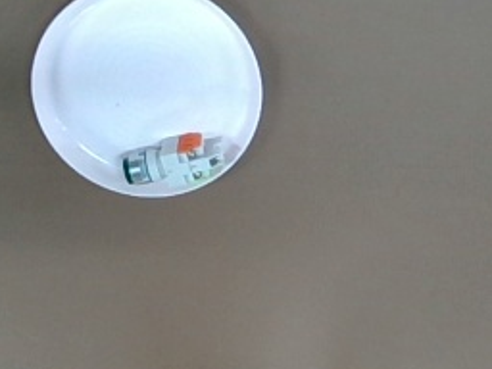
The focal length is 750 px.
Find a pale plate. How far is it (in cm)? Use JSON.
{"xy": [143, 64], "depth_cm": 60.1}
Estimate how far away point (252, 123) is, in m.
0.611
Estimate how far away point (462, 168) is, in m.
0.649
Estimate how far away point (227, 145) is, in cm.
62.1
